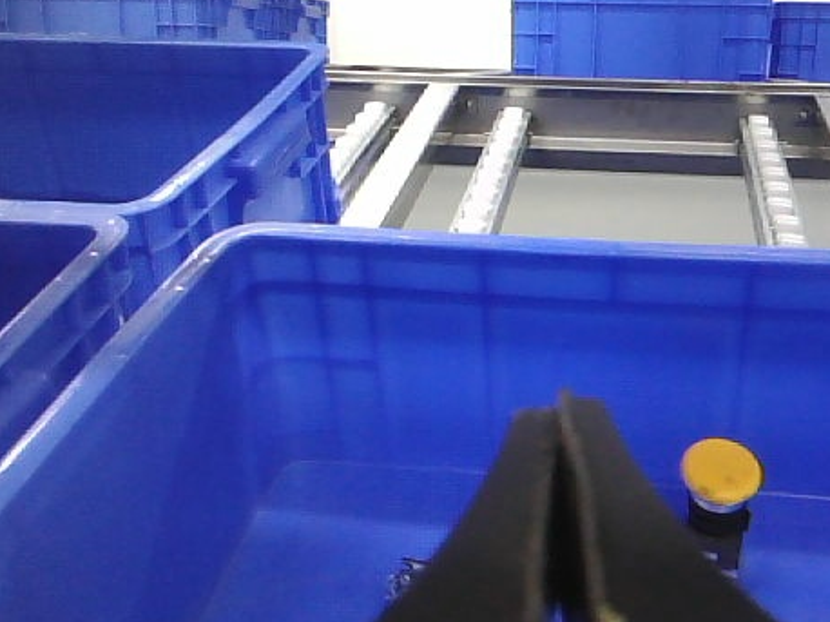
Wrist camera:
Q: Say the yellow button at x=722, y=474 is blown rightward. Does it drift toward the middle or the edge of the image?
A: the edge
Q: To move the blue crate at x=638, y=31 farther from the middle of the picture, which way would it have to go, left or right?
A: right
